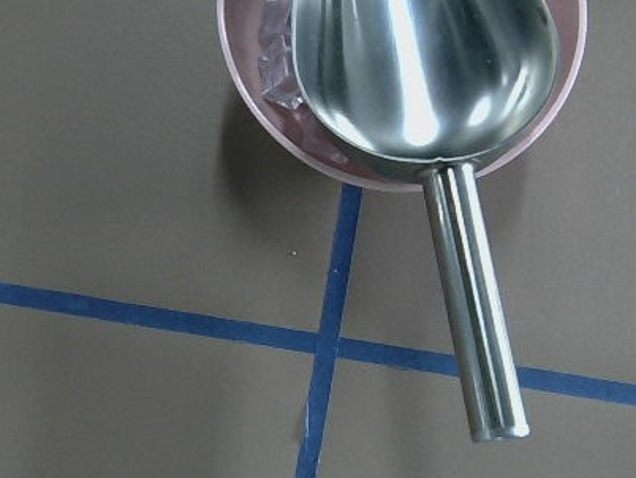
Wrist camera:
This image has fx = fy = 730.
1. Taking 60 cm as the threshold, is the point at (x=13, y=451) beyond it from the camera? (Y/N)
N
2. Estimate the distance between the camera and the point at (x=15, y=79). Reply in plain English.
Its depth is about 36.0 cm.
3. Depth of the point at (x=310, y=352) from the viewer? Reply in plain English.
Approximately 34.8 cm.
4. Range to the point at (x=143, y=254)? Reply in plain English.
The depth is 35.1 cm.
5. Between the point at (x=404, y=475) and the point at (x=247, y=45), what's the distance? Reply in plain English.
That's roughly 20.9 cm.
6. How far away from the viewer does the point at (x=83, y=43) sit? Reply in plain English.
Its depth is about 36.4 cm.
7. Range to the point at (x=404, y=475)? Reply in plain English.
The point at (x=404, y=475) sits about 34.2 cm away.
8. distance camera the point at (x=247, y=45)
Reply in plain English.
That's 32.0 cm.
